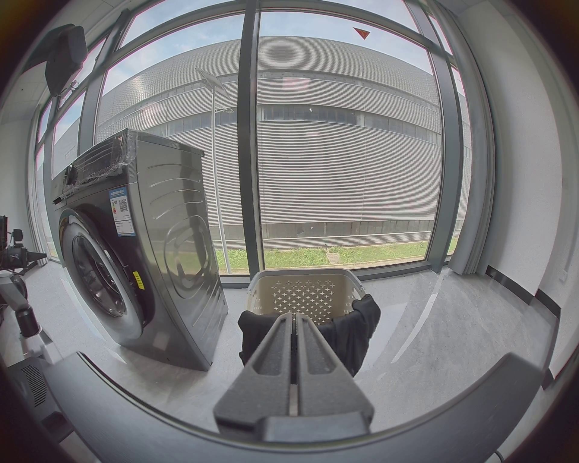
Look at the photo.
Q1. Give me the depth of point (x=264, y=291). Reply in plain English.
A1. The estimated depth of point (x=264, y=291) from the camera is 23.4in.

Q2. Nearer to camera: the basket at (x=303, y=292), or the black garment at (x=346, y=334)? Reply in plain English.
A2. Out of the basket at (x=303, y=292) and the black garment at (x=346, y=334), closest to the camera is the black garment.

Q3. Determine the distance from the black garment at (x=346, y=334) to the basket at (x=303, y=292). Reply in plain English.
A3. The direct distance between the black garment at (x=346, y=334) and the basket at (x=303, y=292) works out to 11.4in.

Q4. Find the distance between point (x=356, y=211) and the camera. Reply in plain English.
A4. In camera coordinates, point (x=356, y=211) has a depth of 38.2in.

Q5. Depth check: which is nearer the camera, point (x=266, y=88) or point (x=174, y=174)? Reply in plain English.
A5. Point (x=266, y=88) and point (x=174, y=174) differ in depth, and the closer of them is point (x=174, y=174).

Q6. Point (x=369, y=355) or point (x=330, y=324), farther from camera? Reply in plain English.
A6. Looking at point (x=369, y=355) and point (x=330, y=324), the one further back is point (x=369, y=355).

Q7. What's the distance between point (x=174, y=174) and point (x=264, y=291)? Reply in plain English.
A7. Point (x=264, y=291) lies at a distance from point (x=174, y=174) of about 20.6in.

